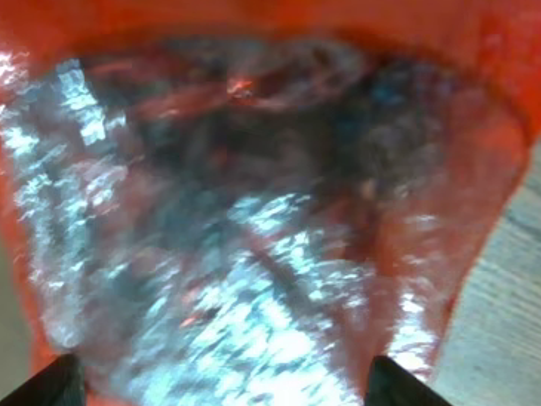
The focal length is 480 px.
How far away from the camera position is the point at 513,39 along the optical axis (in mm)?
95

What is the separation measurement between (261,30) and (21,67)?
49 mm

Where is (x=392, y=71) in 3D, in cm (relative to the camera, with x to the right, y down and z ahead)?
(2.3, -2.5, 9.6)

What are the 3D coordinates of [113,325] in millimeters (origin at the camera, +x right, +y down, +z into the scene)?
(-43, 33, 127)

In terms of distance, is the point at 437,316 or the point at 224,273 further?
the point at 437,316

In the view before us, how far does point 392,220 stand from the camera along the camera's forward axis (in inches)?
4.64

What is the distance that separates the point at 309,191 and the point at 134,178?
0.039m

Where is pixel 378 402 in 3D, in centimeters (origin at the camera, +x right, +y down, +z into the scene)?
(1.9, 3.6, 8.9)

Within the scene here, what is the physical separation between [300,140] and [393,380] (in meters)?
0.049

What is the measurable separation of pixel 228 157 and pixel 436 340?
9.3 cm

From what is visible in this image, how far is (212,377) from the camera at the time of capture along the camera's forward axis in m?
0.143

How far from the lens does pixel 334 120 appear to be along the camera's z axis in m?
0.101

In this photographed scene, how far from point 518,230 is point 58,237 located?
115 mm

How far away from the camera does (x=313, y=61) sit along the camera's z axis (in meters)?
0.093

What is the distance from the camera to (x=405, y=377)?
0.275 feet

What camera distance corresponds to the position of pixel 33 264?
12.3 centimetres

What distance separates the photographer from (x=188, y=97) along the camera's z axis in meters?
0.096

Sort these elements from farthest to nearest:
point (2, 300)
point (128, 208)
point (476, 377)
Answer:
1. point (476, 377)
2. point (2, 300)
3. point (128, 208)

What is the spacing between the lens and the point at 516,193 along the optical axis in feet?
0.393

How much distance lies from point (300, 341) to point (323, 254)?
3.2cm

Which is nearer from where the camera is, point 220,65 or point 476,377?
point 220,65

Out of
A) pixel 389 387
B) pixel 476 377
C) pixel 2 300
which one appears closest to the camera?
pixel 389 387

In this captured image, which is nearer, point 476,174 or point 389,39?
point 389,39
